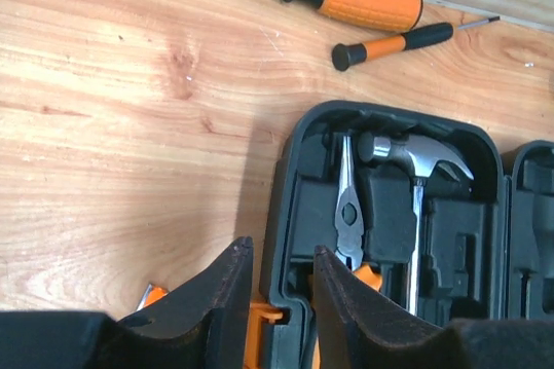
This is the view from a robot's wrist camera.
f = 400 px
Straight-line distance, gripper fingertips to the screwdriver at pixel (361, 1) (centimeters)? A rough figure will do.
Looks like 16 centimeters.

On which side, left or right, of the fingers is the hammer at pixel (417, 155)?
For the hammer at pixel (417, 155), it's right.

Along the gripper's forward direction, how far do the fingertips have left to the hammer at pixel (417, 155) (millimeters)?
90 millimeters forward.

